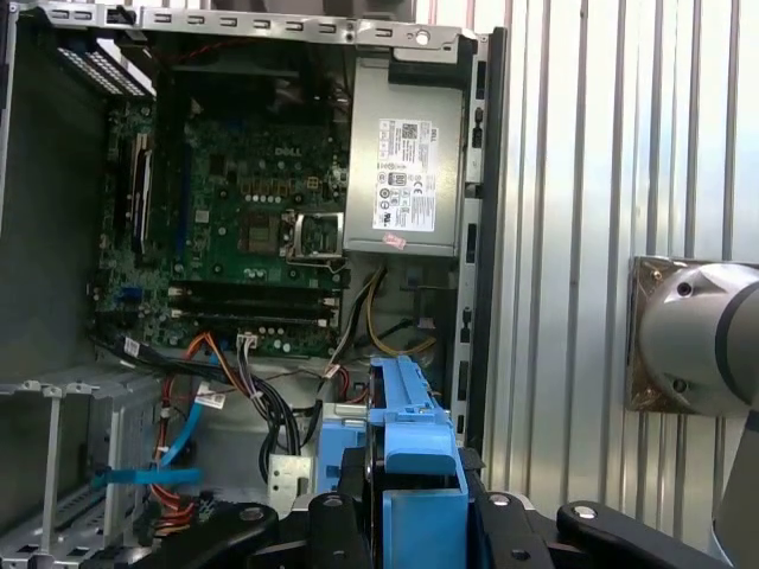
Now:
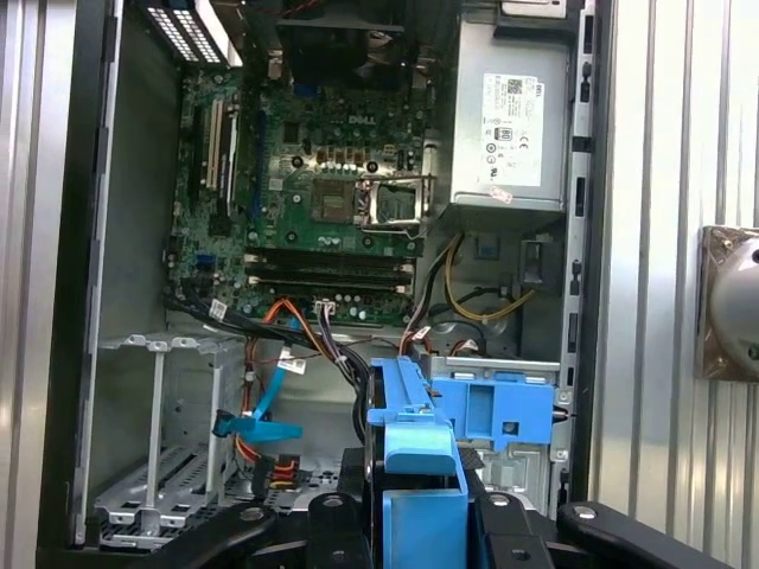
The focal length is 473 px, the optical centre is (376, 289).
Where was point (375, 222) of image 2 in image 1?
[299, 254]
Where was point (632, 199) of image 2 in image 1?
[563, 229]
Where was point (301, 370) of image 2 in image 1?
[220, 405]
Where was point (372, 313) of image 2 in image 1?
[298, 345]
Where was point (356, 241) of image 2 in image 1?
[281, 273]
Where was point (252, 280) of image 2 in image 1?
[174, 314]
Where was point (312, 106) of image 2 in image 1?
[238, 138]
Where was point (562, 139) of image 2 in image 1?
[456, 184]
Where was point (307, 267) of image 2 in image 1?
[232, 299]
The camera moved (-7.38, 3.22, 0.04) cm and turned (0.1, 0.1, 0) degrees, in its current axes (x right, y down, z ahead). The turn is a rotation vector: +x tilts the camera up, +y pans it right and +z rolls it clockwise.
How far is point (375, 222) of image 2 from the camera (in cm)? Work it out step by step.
Match in image 1: (299, 254)
Lens distortion: small
Without the rotation = (299, 254) rotated by (-0.1, -0.1, 0) degrees = (298, 255)
Shift in x = 298 - 375 = -77 px
Pixels from centre = 298 - 376 = -78 px
Depth = (focal length * move right - pixels from centre * move ahead) / shift = (473 * (-7.38) - (-78) * 0.04) / (-77) = (-3490.74 - (-3.12)) / (-77) = -3487.62 / (-77) = 45.3 cm
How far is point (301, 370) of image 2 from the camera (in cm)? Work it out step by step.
Match in image 1: (220, 405)
Lens distortion: small
Without the rotation = (220, 405) rotated by (-0.1, -0.1, 0) degrees = (219, 406)
Shift in x = 219 - 301 = -82 px
Pixels from centre = 219 - 376 = -157 px
Depth = (focal length * move right - pixels from centre * move ahead) / shift = (473 * (-7.38) - (-157) * 0.04) / (-82) = (-3490.74 - (-6.28)) / (-82) = -3484.46 / (-82) = 42.5 cm
